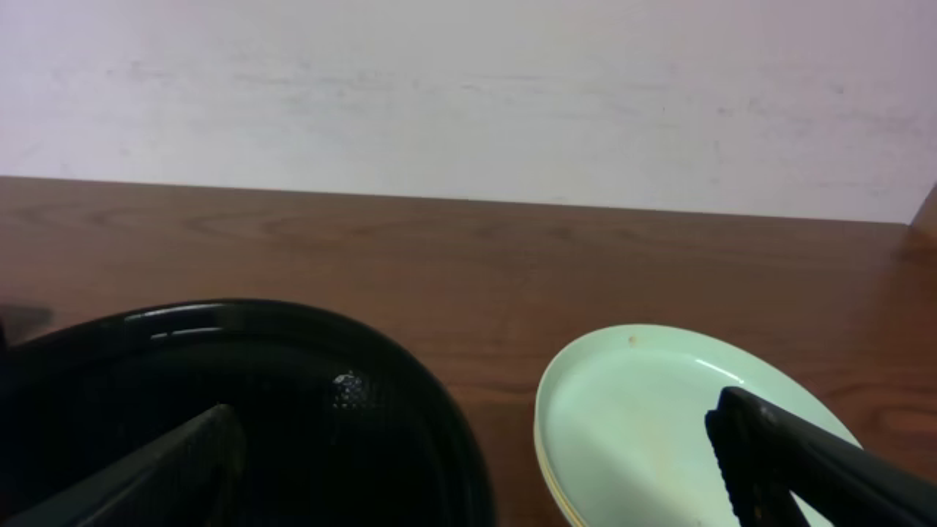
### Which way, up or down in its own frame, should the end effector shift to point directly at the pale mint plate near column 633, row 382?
down

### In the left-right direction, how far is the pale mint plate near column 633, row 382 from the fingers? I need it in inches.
4.6 inches right

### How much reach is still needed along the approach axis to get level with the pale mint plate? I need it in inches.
7.8 inches

